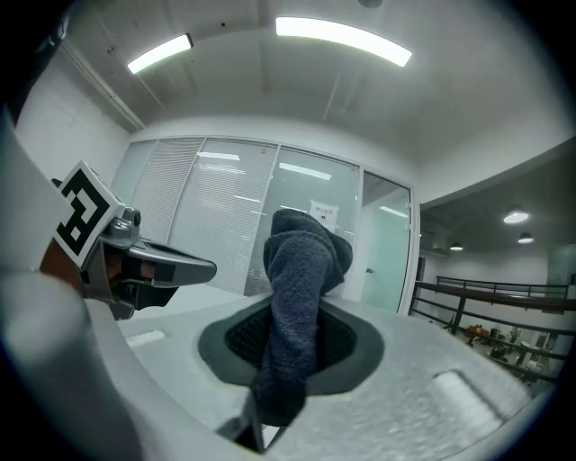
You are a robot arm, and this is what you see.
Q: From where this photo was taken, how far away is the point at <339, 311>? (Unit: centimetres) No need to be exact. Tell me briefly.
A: The camera is separated from the point at <339, 311> by 7 centimetres.
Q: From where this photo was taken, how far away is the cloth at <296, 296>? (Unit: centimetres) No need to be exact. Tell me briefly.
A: The camera is separated from the cloth at <296, 296> by 8 centimetres.
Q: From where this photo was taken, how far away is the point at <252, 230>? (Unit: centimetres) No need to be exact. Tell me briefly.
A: The camera is separated from the point at <252, 230> by 154 centimetres.
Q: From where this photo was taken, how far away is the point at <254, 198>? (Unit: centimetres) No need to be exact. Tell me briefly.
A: The camera is separated from the point at <254, 198> by 159 centimetres.
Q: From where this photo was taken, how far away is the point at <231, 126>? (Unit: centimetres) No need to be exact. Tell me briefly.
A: The camera is separated from the point at <231, 126> by 174 centimetres.
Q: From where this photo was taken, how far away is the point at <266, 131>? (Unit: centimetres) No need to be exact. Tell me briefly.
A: The camera is separated from the point at <266, 131> by 175 centimetres.
